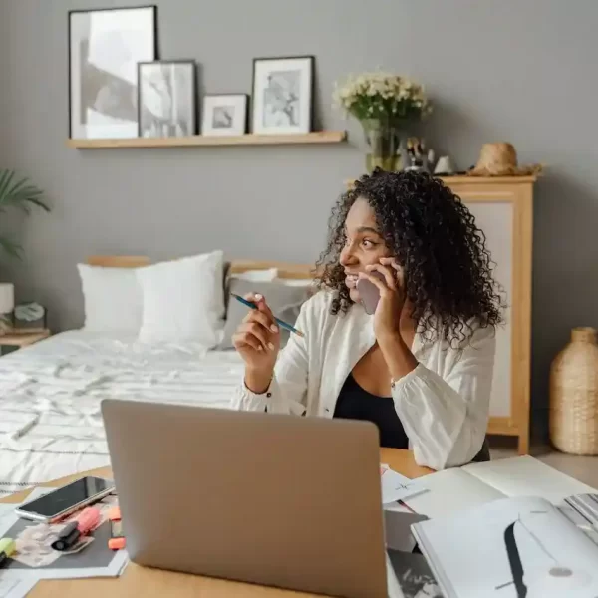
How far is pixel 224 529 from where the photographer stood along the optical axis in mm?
875

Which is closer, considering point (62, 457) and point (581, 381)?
point (62, 457)

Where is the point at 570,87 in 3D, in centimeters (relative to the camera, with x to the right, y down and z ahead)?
(124, -96, 337)

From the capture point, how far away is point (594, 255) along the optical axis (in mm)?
3414

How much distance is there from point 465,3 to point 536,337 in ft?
5.23

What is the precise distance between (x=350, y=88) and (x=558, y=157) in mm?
1018

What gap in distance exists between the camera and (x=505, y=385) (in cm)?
321

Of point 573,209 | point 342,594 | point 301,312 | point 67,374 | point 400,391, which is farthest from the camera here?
point 573,209

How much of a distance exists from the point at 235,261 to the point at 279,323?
7.57ft

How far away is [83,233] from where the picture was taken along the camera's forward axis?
3.94m

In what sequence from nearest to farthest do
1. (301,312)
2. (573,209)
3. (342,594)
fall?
(342,594) < (301,312) < (573,209)

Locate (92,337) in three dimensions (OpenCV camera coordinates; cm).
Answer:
(-97, 18, 348)

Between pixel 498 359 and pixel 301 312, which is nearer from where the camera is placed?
pixel 301 312

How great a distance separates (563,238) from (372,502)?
292cm

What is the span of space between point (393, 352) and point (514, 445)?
2230mm

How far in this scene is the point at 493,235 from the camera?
3.13 meters

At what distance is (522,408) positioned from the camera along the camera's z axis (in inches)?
126

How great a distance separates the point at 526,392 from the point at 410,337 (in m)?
1.77

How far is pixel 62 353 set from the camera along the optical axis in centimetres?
316

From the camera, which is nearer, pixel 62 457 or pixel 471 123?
pixel 62 457

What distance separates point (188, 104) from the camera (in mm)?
3721

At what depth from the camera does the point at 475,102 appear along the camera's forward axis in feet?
11.4

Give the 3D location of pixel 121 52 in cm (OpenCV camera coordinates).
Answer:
(-92, -127, 381)
